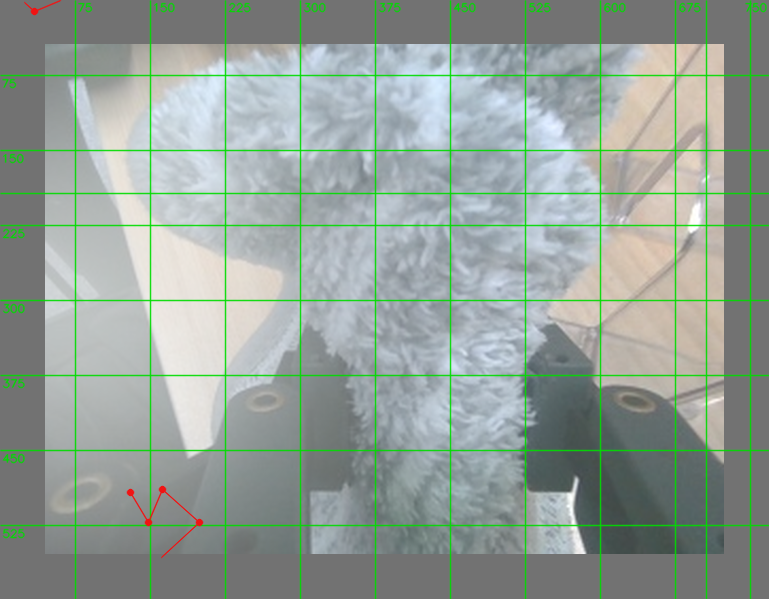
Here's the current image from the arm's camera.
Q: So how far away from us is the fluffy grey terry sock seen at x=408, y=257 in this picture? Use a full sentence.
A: Seen from the camera, the fluffy grey terry sock seen at x=408, y=257 lies at a depth of 6.8 centimetres.
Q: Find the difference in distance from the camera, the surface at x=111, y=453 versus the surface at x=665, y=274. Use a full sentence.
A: The depth of the surface at x=111, y=453 minus the depth of the surface at x=665, y=274 comes out to 6.0 centimetres.
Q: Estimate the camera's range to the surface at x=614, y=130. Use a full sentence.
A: Relative to the camera, the surface at x=614, y=130 sits at a depth of 24.4 centimetres.
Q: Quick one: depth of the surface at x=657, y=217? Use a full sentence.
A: The surface at x=657, y=217 has a depth from the camera of 22.4 centimetres.
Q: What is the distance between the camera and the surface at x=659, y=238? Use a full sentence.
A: In camera coordinates, the surface at x=659, y=238 has a depth of 22.0 centimetres.
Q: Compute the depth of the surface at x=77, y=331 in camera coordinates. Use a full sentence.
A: The surface at x=77, y=331 sits 40.1 centimetres from the camera.
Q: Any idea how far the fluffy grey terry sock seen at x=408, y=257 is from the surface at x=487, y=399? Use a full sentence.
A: The fluffy grey terry sock seen at x=408, y=257 and the surface at x=487, y=399 sit about 2.6 centimetres from each other.
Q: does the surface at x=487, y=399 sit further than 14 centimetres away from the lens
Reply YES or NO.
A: NO
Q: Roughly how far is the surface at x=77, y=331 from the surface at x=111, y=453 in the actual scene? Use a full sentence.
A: The direct distance between the surface at x=77, y=331 and the surface at x=111, y=453 works out to 17.8 centimetres.
